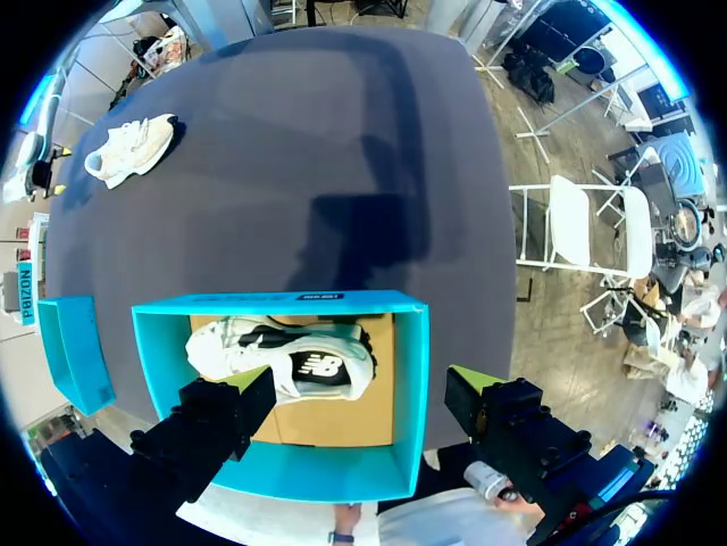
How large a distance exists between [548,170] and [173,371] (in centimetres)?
209.4

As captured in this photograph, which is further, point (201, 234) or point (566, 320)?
point (566, 320)

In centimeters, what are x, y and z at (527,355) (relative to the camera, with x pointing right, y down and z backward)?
(107.9, 50.0, -123.5)

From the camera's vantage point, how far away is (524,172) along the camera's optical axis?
118.2cm

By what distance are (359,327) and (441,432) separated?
28.4cm

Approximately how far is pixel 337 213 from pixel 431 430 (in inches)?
16.86

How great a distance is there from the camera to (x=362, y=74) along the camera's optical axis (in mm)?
347

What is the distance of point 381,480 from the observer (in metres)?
0.277

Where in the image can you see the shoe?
(131, 149)

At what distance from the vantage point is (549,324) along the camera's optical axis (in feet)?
4.077

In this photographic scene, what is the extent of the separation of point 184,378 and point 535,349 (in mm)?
1758

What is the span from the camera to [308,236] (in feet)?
1.168

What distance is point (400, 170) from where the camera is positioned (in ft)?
1.184

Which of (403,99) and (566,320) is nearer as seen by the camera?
(403,99)

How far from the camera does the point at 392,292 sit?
0.317 meters

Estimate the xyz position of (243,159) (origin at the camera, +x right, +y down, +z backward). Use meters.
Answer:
(-0.204, -0.205, -0.343)

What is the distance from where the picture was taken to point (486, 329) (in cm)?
38.1

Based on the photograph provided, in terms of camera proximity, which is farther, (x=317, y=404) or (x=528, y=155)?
(x=528, y=155)
